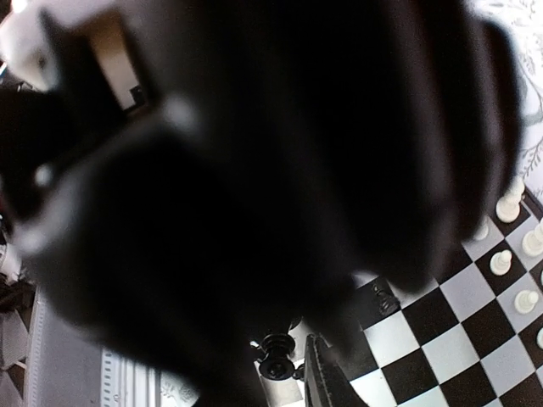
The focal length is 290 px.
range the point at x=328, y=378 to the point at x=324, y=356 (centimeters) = 1.1
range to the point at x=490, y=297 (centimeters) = 15.4
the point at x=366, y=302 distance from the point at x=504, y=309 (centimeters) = 10.5
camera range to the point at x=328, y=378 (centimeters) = 6.7
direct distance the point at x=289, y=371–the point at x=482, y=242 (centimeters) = 17.4
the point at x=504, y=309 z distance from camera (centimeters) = 14.4
